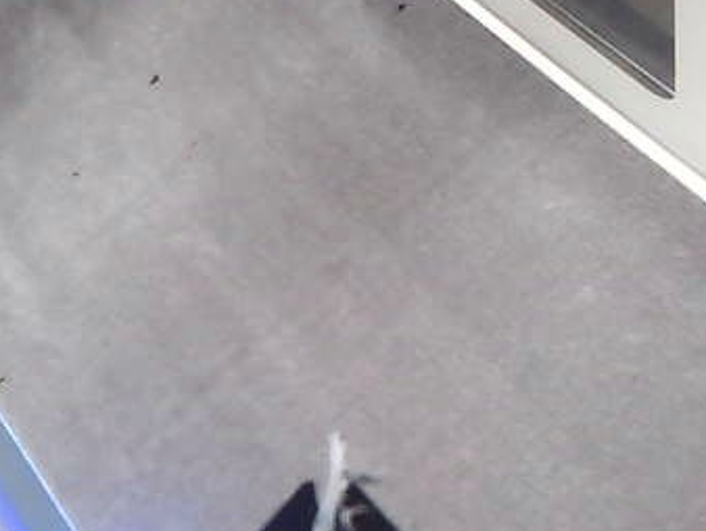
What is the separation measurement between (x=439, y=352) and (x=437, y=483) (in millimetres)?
51

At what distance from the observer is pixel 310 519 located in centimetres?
11.4

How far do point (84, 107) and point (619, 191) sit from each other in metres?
0.252

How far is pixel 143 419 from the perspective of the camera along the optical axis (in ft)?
1.293

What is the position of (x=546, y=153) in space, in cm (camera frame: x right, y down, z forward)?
(7.7, -4.4, 37.9)

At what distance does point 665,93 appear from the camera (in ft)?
0.946

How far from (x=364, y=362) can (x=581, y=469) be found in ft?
0.304

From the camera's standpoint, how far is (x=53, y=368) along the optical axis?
16.34 inches

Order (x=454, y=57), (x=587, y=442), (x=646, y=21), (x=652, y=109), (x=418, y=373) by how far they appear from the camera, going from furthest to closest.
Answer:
(x=454, y=57) → (x=418, y=373) → (x=587, y=442) → (x=652, y=109) → (x=646, y=21)

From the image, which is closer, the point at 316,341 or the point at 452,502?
the point at 452,502

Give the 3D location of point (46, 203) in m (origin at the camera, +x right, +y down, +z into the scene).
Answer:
(-0.144, -0.029, 0.444)

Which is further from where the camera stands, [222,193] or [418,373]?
[222,193]

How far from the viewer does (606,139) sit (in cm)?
37.4

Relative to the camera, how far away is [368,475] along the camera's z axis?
0.360 meters

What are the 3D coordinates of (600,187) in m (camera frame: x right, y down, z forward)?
(0.095, -0.030, 0.368)

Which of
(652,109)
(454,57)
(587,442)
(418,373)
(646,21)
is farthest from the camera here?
(454,57)

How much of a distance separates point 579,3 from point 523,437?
0.153m

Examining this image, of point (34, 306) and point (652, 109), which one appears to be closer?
point (652, 109)

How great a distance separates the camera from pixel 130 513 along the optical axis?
1.254 ft

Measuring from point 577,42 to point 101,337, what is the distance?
233 millimetres

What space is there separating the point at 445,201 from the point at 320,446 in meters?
0.111

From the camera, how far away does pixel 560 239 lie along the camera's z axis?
0.366m

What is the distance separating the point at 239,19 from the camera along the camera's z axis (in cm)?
44.4
